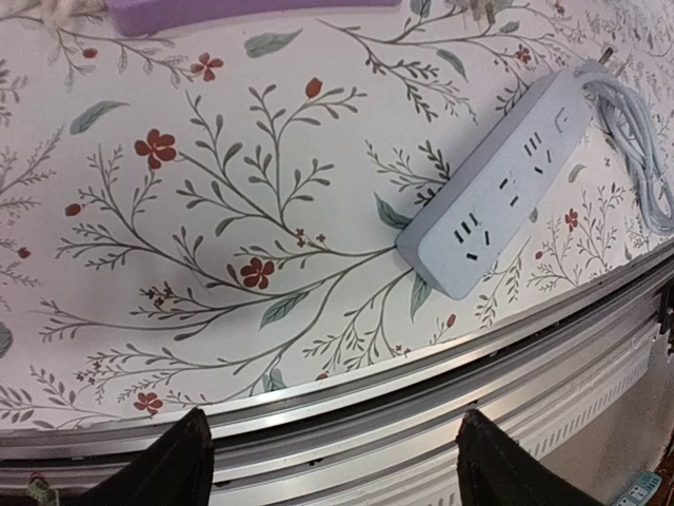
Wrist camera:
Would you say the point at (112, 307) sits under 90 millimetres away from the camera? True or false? False.
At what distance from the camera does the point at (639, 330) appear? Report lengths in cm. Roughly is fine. The camera is 31 centimetres from the point at (639, 330).
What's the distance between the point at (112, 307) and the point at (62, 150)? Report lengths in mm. Roughly 80 millimetres.
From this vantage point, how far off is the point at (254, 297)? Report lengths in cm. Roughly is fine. 17 centimetres or so.
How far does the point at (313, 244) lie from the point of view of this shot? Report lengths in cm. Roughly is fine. 18 centimetres or so.
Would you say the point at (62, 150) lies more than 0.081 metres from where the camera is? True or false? True.
